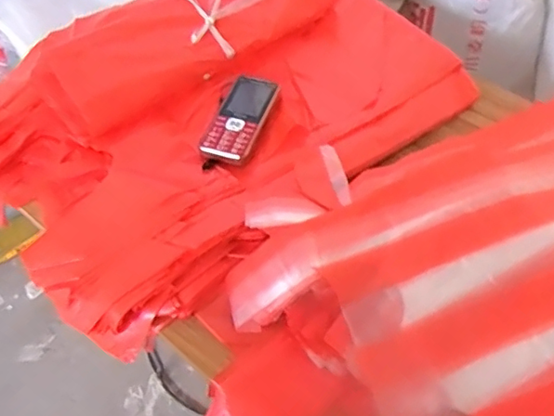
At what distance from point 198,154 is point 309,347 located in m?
0.243

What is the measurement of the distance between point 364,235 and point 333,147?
0.138 metres

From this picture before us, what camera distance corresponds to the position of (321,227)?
48.6 cm

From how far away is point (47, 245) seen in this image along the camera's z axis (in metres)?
0.527

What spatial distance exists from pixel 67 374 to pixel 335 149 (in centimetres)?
61.9

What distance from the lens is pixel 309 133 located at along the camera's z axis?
594mm

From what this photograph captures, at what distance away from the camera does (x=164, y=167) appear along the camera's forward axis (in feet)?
1.867

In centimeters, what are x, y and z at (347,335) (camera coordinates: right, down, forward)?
(5.8, 10.6, 45.3)

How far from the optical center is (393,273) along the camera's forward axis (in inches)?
18.22

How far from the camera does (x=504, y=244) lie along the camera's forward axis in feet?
1.459

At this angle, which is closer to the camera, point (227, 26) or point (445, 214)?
point (445, 214)

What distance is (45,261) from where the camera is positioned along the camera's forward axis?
52.4 cm

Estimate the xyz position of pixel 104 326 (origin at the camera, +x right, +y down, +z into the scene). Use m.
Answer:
(-0.153, 0.105, 0.485)

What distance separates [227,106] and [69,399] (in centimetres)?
57.2

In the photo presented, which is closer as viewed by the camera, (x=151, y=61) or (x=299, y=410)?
(x=299, y=410)

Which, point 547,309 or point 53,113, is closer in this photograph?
point 547,309

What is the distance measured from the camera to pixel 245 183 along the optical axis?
561 mm

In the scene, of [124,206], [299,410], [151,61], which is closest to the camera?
[299,410]

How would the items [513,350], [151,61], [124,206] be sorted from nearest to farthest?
[513,350] < [124,206] < [151,61]

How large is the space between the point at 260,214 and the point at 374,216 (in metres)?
0.104

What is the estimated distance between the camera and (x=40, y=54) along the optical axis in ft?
2.108

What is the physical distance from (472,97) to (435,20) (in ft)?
0.791

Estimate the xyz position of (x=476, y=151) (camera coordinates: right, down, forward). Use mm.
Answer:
(191, -54, 523)
